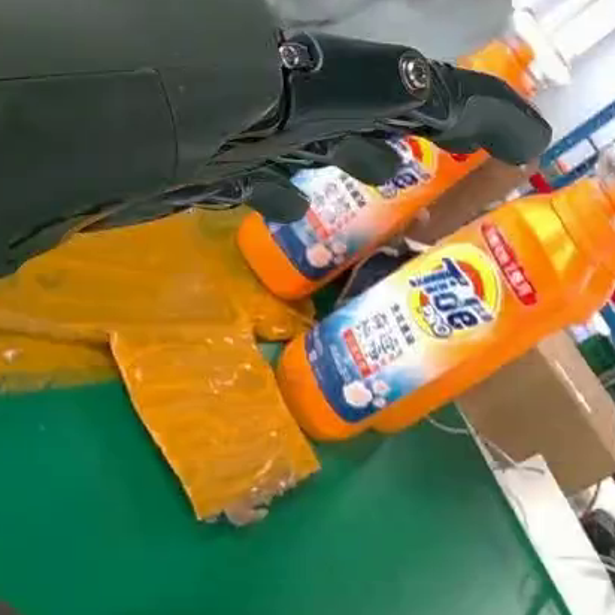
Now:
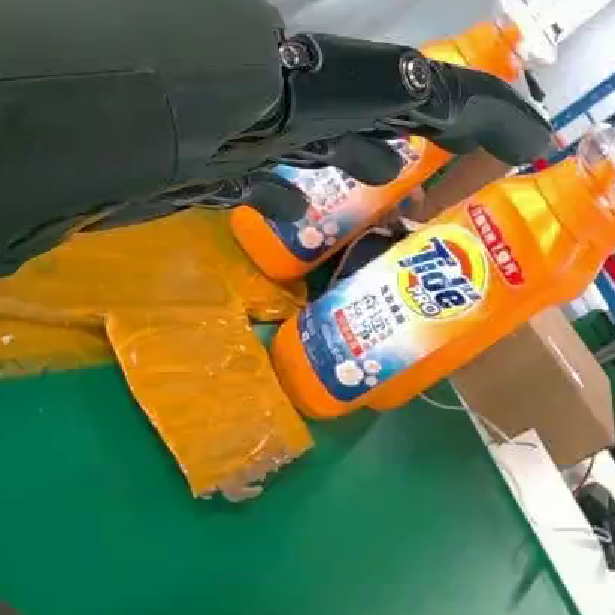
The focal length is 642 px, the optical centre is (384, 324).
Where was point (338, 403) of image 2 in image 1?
[344, 425]
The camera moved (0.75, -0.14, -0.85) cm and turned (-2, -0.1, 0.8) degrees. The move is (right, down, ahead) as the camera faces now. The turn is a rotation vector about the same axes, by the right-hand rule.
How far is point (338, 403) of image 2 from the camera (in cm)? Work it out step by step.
In image 1: (344, 425)
Lens distortion: small
Corrected for the turn = (344, 425) rotated by (2, 0.1, -0.8) degrees = (347, 403)
Parallax in x = 347 - 338 = 9 px, too small to triangulate
Depth ≈ 50.3 cm
